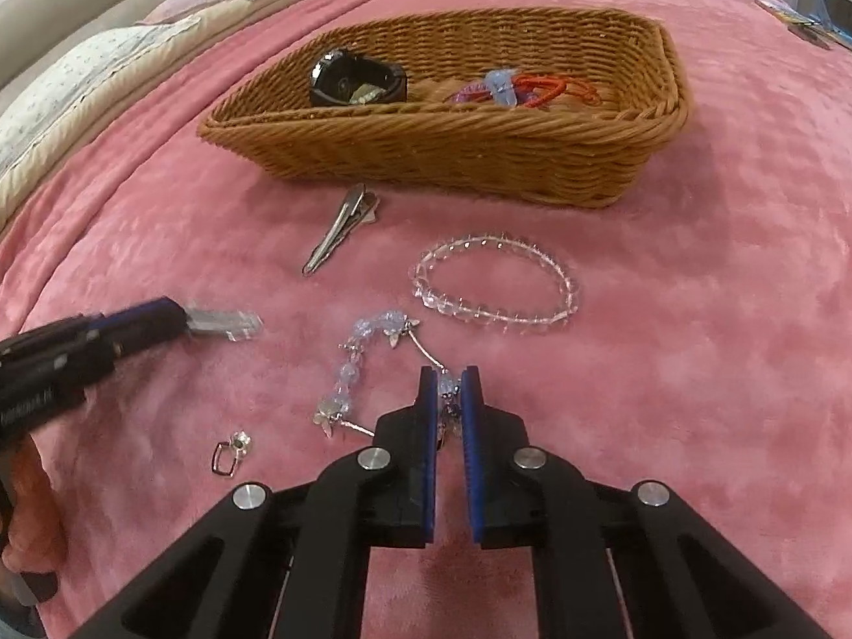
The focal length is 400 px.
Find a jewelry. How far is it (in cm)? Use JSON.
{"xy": [460, 309], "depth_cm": 16.1}
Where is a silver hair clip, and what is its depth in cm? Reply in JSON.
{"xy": [359, 204], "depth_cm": 20.0}
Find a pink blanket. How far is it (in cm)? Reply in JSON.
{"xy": [762, 350], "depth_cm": 11.9}
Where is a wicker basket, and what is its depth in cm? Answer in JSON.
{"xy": [561, 157], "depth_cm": 14.7}
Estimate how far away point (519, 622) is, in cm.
8.4
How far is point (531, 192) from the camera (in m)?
0.184
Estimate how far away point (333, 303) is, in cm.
17.4
